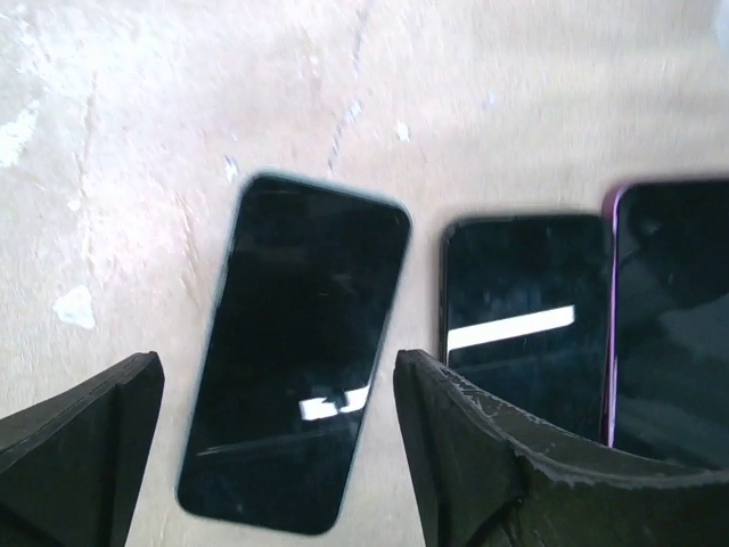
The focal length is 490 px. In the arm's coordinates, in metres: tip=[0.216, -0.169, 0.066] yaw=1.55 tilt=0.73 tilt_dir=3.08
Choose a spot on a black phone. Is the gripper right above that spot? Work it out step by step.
Black phone: at (691, 222)
Going straight down, the gripper lands at: (280, 325)
Offset right in the picture: about 0.171 m
Offset up in the picture: about 0.045 m
Picture right, in the arm's axes = (cos(yaw), sin(yaw)) = (cos(1.55), sin(1.55)) = (0.021, 1.000)
Picture up, in the arm's axes = (-sin(yaw), cos(yaw)) = (-1.000, 0.021)
Move = offset right * picture right + offset up * picture up = 0.171 * (0.021, 1.000) + 0.045 * (-1.000, 0.021) = (-0.041, 0.172) m
New position = tip + move = (0.216, -0.169) + (-0.041, 0.172) = (0.175, 0.003) m
Distance to move = sqrt((-0.041)^2 + 0.172^2) = 0.177 m
Lined up (within 0.02 m)? 0.177 >= 0.02, so no
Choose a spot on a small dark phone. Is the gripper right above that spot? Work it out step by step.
Small dark phone: at (320, 238)
Going straight down, the gripper lands at: (280, 325)
Offset right in the picture: about 0.016 m
Offset up in the picture: about 0.035 m
Picture right, in the arm's axes = (cos(yaw), sin(yaw)) = (cos(1.55), sin(1.55)) = (0.021, 1.000)
Picture up, in the arm's axes = (-sin(yaw), cos(yaw)) = (-1.000, 0.021)
Move = offset right * picture right + offset up * picture up = 0.016 * (0.021, 1.000) + 0.035 * (-1.000, 0.021) = (-0.035, 0.017) m
New position = tip + move = (0.216, -0.169) + (-0.035, 0.017) = (0.181, -0.152) m
Distance to move = sqrt((-0.035)^2 + 0.017^2) = 0.039 m
Lined up (within 0.02 m)? 0.039 >= 0.02, so no
